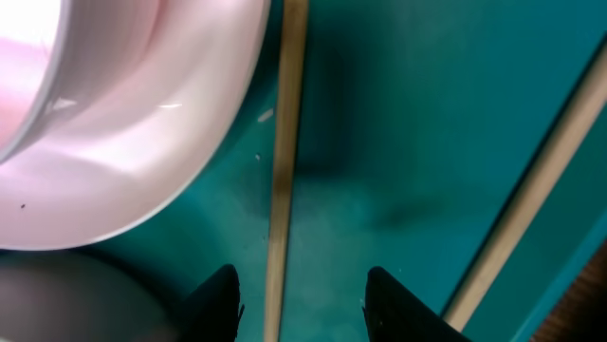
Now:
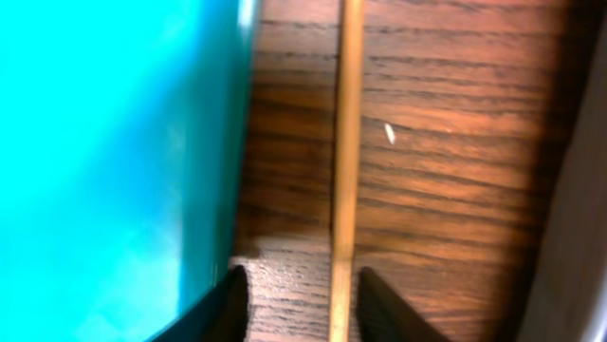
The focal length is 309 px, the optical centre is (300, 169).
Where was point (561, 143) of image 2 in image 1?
out of view
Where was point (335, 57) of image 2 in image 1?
out of view
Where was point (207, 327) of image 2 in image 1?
on the gripper
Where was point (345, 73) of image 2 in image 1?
out of view
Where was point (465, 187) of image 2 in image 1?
out of view
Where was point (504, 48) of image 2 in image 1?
out of view
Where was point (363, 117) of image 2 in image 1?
out of view
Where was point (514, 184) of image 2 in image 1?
out of view
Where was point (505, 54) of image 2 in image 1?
out of view
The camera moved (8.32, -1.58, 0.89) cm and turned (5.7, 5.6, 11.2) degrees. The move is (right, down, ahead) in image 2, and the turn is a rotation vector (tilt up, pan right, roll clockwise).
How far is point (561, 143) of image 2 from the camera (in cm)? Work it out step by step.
Same point in image 1: out of view, so can't triangulate
Depth by eye ≈ 9.9 cm
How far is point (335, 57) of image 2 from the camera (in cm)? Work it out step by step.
Same point in image 1: out of view, so can't triangulate
Depth by eye ≈ 9.1 cm
